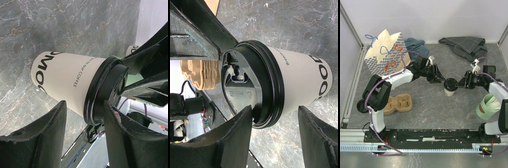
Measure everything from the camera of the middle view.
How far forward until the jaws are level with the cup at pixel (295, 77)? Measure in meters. That'd be 0.02 m.
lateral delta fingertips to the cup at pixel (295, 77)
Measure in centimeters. I'd say 2 cm to the right.
